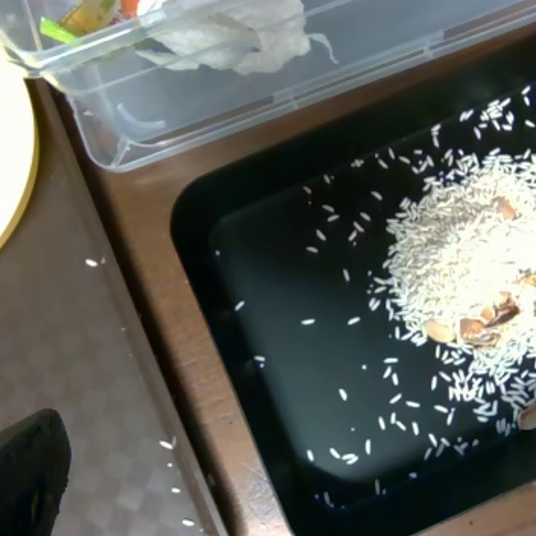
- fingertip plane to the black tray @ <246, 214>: 191 millimetres
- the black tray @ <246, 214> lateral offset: left: 31 millimetres
